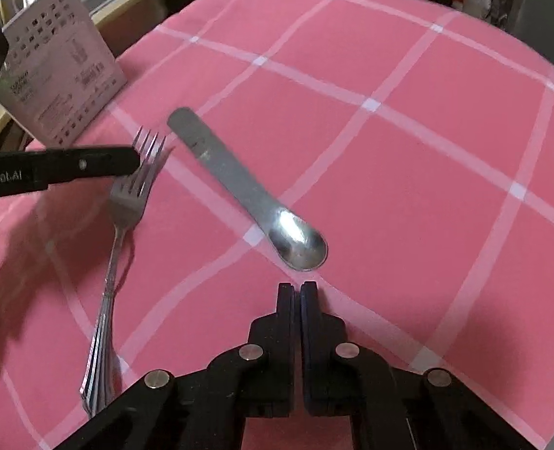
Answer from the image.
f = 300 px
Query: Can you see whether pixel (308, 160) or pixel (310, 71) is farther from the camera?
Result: Pixel (310, 71) is further.
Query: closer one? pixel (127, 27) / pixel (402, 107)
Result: Pixel (402, 107) is nearer the lens.
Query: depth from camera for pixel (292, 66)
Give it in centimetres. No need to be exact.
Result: About 20 centimetres.
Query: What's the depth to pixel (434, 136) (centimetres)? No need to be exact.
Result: Estimated at 15 centimetres.
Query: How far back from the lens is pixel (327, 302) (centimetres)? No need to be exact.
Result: Its depth is about 13 centimetres.
